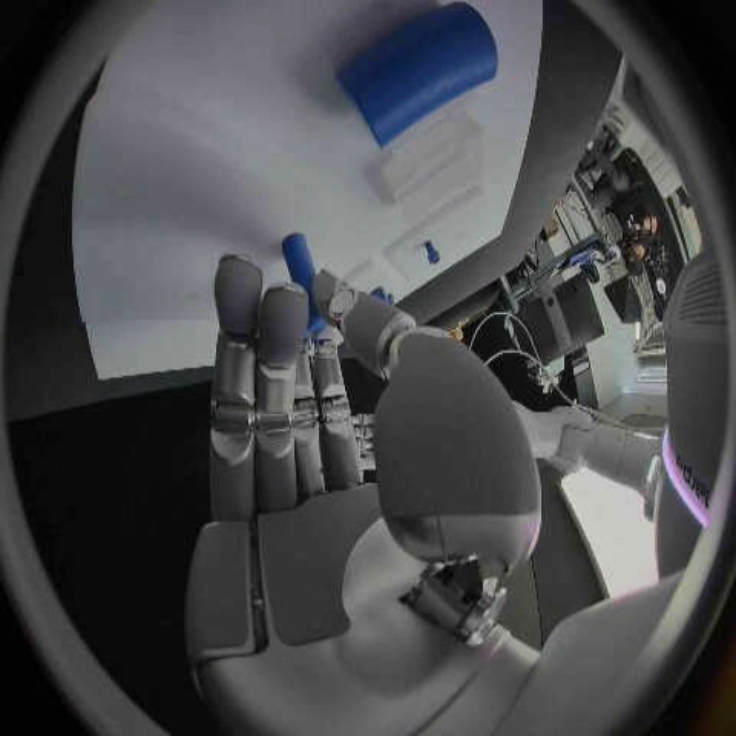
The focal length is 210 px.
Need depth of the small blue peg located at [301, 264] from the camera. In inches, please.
4.5 in
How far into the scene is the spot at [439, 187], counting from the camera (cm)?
13.8 cm
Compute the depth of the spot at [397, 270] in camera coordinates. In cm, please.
24.6 cm
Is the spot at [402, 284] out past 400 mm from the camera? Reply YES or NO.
NO
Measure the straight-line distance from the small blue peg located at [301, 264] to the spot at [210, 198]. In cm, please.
6.0 cm
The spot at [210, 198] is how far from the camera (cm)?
7.1 cm
